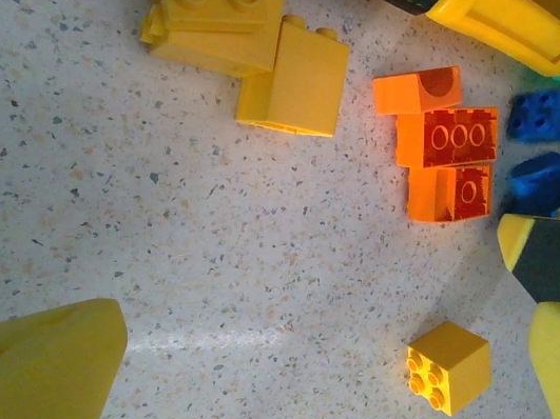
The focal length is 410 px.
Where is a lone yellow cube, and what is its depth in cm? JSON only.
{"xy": [446, 365], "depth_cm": 23.4}
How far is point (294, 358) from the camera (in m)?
0.209
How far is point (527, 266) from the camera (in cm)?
23.6
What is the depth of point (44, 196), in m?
0.143
